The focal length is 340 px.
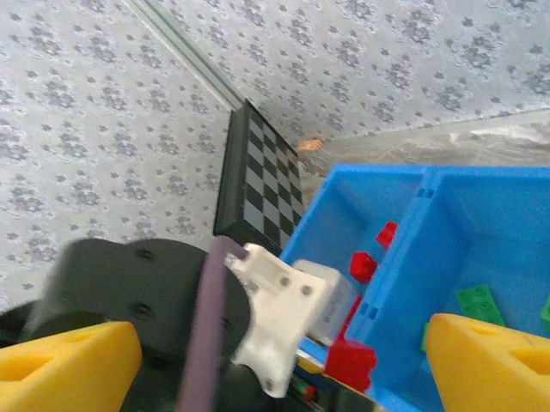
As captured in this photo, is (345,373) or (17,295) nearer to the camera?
(345,373)

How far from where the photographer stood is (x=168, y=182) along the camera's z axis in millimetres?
688

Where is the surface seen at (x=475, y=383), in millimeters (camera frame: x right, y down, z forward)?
(44, 39, 72)

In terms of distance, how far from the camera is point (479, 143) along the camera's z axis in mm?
475

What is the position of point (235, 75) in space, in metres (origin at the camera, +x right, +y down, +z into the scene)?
(-0.087, -0.282, 0.723)

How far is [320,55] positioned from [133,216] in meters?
0.453

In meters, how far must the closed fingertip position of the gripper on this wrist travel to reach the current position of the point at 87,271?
0.063

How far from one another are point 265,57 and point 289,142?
25.4cm

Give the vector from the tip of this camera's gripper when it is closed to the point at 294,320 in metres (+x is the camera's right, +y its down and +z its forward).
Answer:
(0.009, 0.028, 0.094)

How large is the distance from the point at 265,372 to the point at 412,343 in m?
0.216

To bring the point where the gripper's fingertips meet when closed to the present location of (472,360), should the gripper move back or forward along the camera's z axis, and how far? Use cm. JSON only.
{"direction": "back", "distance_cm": 2.0}

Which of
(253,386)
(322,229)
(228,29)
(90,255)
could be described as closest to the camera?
(90,255)

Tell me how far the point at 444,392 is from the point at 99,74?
0.692m

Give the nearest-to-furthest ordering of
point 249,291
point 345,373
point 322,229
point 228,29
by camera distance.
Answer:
1. point 249,291
2. point 345,373
3. point 322,229
4. point 228,29

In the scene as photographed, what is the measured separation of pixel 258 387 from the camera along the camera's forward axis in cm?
18.3

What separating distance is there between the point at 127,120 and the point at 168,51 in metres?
0.169

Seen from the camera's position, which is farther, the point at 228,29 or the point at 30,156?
the point at 228,29

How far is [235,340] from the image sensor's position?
0.372ft

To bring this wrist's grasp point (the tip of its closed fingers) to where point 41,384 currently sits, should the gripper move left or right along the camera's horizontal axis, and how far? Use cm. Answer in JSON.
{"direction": "left", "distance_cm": 4.4}

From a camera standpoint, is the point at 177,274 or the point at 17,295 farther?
the point at 17,295

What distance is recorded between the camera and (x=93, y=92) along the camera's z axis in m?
0.595

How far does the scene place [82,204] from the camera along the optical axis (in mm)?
591

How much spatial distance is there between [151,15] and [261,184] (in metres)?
0.405

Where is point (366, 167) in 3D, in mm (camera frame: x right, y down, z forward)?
(115, -49, 426)

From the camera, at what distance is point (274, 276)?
0.214 m

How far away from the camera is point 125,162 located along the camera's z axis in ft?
2.079

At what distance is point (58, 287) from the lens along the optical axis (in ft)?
0.320
